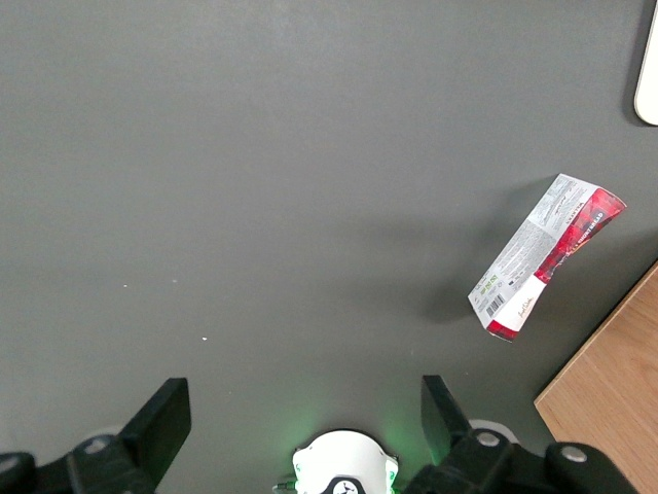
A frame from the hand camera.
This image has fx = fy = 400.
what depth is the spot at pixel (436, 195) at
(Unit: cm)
Looks like 55.0 cm.
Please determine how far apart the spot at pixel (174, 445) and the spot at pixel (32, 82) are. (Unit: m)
My estimate is 0.606 m.
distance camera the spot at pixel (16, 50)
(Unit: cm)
Close to 52.1 cm.
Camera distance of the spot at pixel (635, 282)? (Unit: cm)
Depth: 57.4 cm.
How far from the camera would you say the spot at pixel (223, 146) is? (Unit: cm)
I'd estimate 54.7 cm.
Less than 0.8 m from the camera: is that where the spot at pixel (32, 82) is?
Yep.
